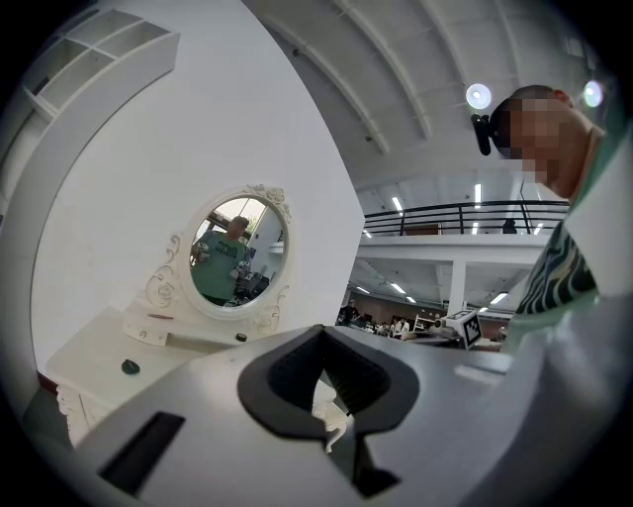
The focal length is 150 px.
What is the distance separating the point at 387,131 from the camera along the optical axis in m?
3.570

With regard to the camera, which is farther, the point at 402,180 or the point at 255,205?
the point at 402,180

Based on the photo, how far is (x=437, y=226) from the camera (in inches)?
113.92

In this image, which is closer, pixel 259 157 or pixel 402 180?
pixel 259 157

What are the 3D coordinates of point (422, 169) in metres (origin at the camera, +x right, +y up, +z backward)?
(3.400, 2.716, -3.928)

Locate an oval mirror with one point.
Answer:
(229, 250)

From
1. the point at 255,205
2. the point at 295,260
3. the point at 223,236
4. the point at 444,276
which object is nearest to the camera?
the point at 223,236

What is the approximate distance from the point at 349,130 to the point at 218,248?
5.242m

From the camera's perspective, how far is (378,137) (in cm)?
376.1

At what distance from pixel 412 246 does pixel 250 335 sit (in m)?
3.163

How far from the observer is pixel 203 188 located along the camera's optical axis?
0.529 m

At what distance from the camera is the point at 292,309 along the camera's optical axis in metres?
0.871

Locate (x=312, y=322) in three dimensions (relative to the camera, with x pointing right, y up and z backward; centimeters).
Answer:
(-4.7, -49.5, -100.6)

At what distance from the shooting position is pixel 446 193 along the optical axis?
411.9 centimetres

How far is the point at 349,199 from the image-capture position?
1.298m

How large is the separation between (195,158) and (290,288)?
0.830 meters

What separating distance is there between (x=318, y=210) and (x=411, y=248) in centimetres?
263.2

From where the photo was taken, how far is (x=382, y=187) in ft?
16.832
